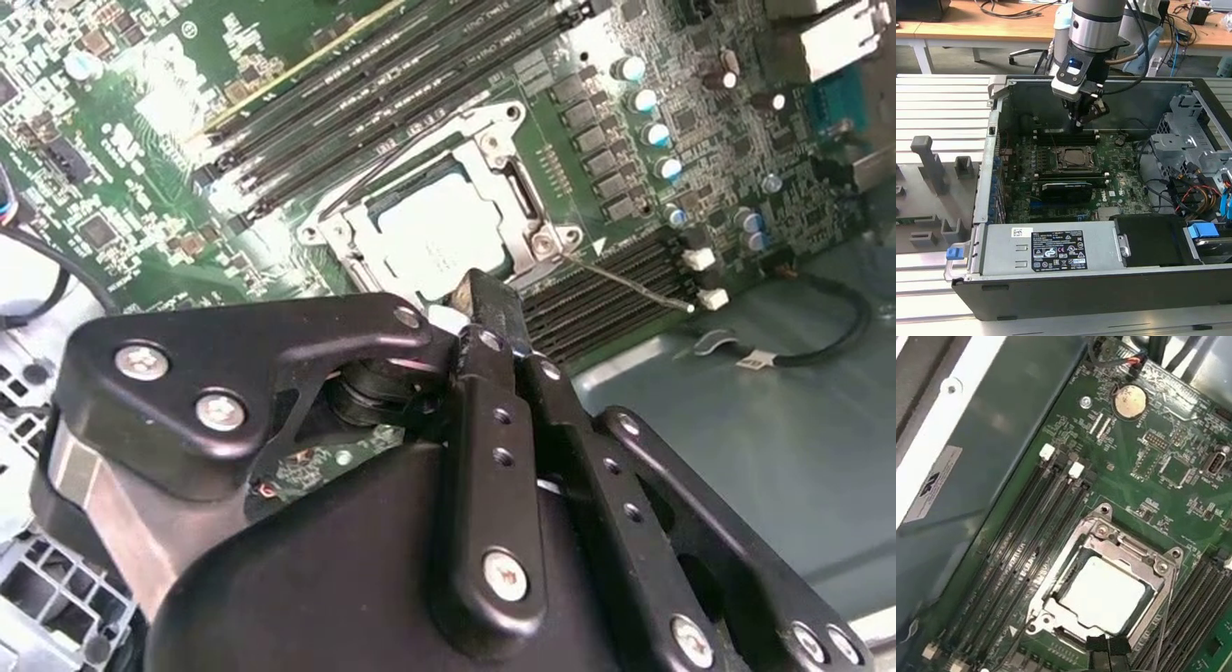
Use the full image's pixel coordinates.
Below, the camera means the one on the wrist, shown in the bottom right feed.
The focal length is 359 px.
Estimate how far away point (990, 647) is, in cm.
24.5
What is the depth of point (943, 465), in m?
0.123
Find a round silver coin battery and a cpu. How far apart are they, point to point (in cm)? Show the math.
Round silver coin battery: at (1128, 402), depth ≈ 22.5 cm
Cpu: at (1101, 595), depth ≈ 23.5 cm
Difference across the image ≈ 12.5 cm
Depth difference = 23.5 − 22.5 = 1.0 cm
Total distance = √(difference across the image² + depth difference²) = √(12.5² + 1.0²) = 12.5 cm
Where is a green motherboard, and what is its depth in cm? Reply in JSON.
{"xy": [1178, 467], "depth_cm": 23.5}
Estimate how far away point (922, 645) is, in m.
0.246
